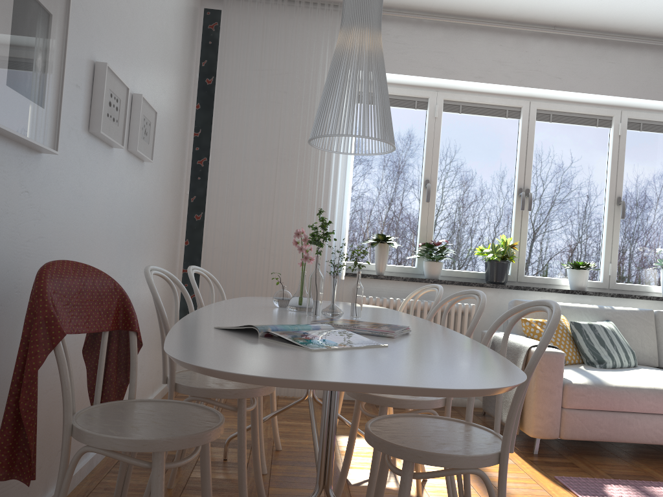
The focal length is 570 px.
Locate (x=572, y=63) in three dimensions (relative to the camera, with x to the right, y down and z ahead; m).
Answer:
(1.85, -1.49, 4.39)

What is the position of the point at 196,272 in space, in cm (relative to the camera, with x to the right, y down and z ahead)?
(-67, 7, 287)

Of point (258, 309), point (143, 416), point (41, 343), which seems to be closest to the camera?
point (41, 343)

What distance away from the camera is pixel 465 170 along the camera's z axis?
4.59m

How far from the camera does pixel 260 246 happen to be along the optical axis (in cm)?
413

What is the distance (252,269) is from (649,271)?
3.22m

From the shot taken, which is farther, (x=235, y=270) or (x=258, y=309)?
(x=235, y=270)

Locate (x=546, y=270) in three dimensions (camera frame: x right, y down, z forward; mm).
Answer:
(1735, 99, 4625)

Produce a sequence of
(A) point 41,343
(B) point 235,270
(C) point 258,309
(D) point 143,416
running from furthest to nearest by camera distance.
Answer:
1. (B) point 235,270
2. (C) point 258,309
3. (D) point 143,416
4. (A) point 41,343

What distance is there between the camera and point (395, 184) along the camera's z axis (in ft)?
14.9

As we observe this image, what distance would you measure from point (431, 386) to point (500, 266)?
139 inches

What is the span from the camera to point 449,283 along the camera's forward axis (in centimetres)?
428

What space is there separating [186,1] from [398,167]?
1.93m

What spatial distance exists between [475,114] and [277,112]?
63.1 inches

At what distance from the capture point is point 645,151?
4.70 meters

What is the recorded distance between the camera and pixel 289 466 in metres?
2.75

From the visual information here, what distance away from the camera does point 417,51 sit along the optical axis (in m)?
4.31

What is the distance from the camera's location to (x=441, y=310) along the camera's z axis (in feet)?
13.6

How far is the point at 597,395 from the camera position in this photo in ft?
10.5

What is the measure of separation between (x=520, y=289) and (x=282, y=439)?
219 centimetres

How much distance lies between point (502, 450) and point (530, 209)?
131 inches

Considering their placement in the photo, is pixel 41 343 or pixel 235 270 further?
pixel 235 270

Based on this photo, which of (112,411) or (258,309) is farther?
(258,309)
